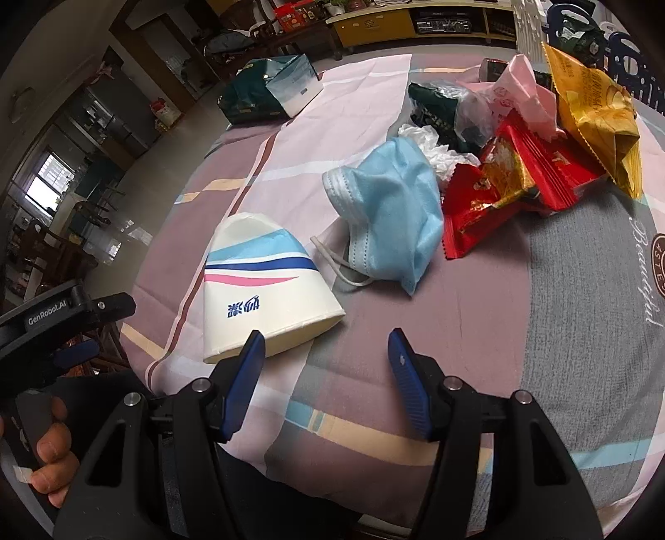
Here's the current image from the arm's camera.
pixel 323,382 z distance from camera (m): 0.141
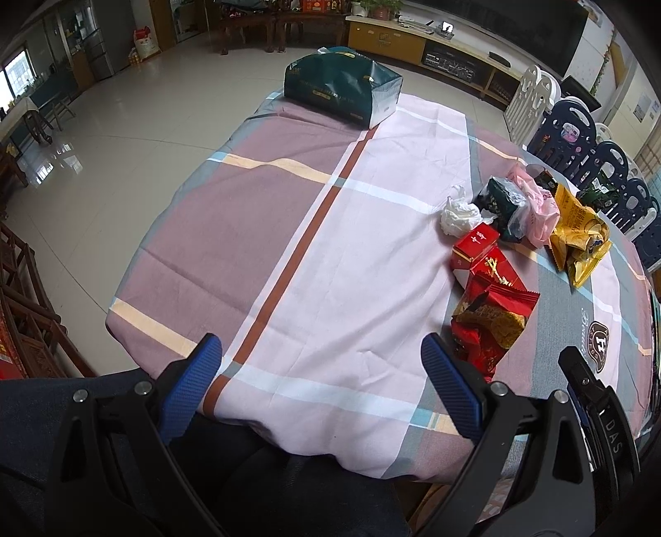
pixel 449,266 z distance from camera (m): 0.220
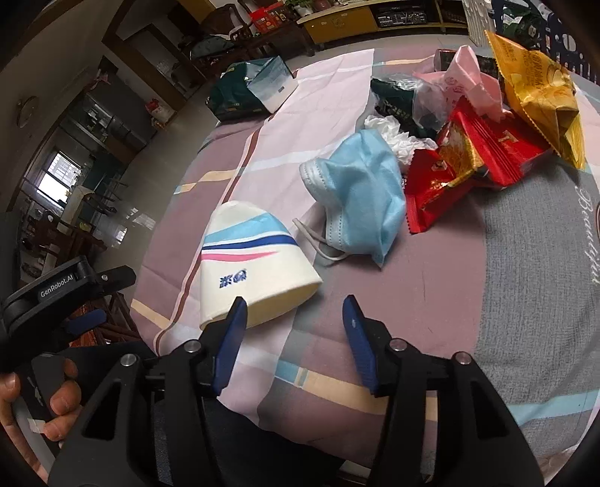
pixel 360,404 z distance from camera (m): 0.113
